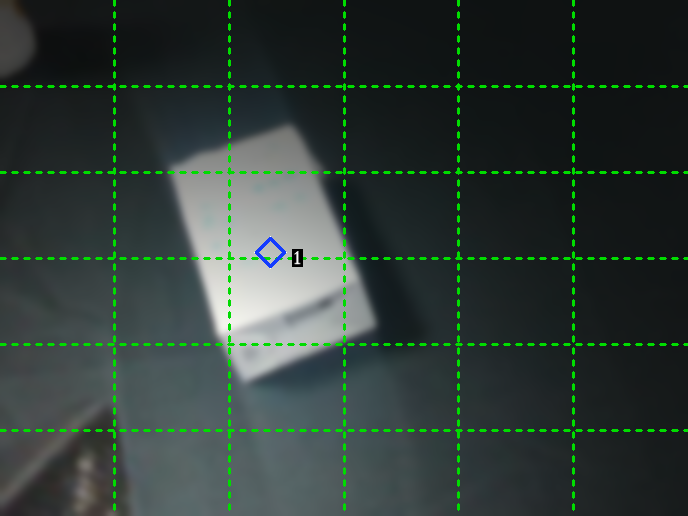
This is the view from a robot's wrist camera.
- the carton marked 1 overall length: 0.11 m
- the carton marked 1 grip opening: 0.06 m
